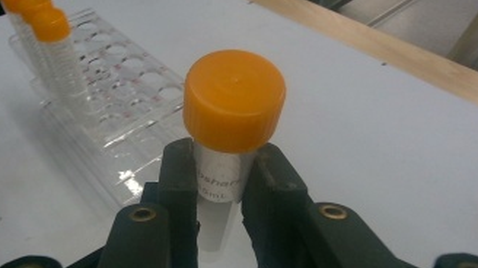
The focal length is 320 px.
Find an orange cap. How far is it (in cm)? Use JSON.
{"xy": [50, 21], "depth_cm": 17.8}
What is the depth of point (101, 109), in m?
0.21
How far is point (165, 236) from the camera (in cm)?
6.6
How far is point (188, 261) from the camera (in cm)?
8.2
